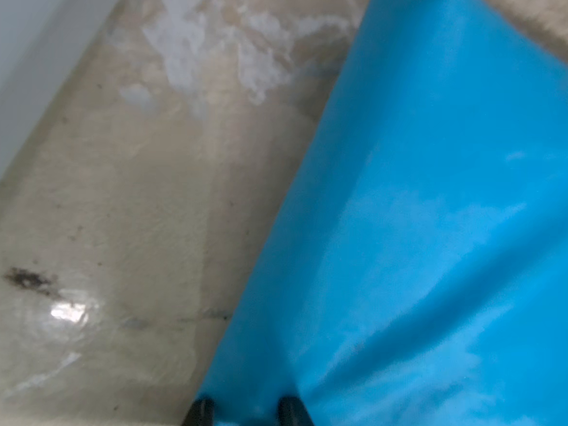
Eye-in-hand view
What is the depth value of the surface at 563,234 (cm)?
9.5 cm.
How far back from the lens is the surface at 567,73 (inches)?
3.6 in.
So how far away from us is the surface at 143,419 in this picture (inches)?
3.4 in.
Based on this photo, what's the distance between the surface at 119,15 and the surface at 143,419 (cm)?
9.6 cm.
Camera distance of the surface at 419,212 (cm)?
8.5 cm.
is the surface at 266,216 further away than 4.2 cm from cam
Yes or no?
Yes.
